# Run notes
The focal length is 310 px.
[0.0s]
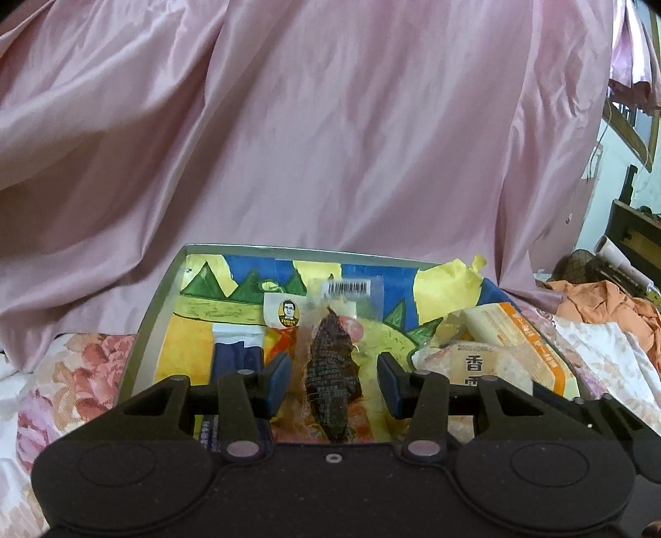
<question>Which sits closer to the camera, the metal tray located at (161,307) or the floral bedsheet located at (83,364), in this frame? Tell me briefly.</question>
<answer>Looks like the floral bedsheet.</answer>
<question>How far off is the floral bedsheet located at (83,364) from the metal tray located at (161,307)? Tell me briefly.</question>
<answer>approx 8.2cm</answer>
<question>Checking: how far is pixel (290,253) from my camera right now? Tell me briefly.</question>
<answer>32.4cm, roughly.</answer>
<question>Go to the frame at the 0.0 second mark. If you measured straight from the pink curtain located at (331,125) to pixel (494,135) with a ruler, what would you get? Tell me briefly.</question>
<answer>~27.3cm</answer>
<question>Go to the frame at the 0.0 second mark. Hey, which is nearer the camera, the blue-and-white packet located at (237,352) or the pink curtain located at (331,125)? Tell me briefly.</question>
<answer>The blue-and-white packet.</answer>
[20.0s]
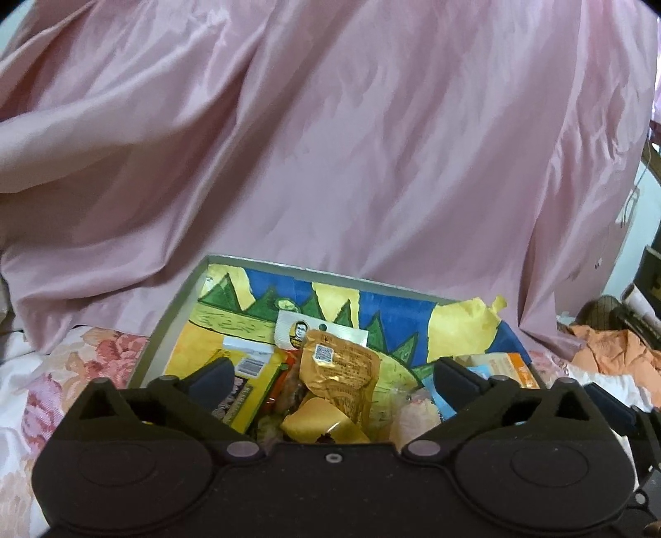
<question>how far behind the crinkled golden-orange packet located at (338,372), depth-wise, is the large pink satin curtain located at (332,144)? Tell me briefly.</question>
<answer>15.0cm, approximately.</answer>
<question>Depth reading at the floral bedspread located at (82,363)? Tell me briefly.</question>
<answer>17.5cm from the camera.</answer>
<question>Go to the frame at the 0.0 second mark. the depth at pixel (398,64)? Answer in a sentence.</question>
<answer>The camera is 30.7cm from pixel (398,64).</answer>
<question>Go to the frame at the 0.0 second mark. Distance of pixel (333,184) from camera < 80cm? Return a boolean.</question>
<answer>True</answer>
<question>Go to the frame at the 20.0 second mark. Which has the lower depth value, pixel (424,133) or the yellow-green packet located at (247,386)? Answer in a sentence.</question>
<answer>That's the yellow-green packet located at (247,386).</answer>
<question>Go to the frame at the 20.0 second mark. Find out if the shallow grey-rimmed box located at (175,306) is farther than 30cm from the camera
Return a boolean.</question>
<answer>False</answer>
